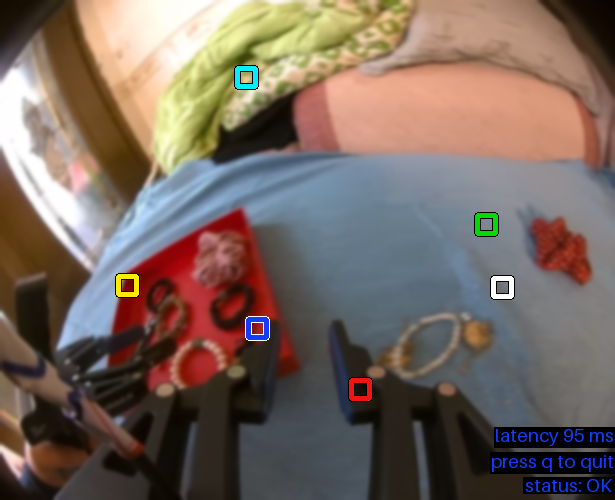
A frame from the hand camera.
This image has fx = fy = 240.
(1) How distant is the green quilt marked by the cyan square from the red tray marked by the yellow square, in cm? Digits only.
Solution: 54.3
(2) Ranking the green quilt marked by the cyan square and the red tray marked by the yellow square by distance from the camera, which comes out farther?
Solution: green quilt
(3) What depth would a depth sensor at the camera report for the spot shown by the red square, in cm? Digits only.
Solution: 7.2
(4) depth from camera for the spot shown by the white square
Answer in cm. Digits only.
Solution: 16.6
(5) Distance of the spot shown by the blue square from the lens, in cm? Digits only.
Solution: 22.6
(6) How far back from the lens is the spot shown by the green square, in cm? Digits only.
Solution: 21.7
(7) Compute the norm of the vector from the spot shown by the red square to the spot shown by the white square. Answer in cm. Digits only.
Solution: 19.6
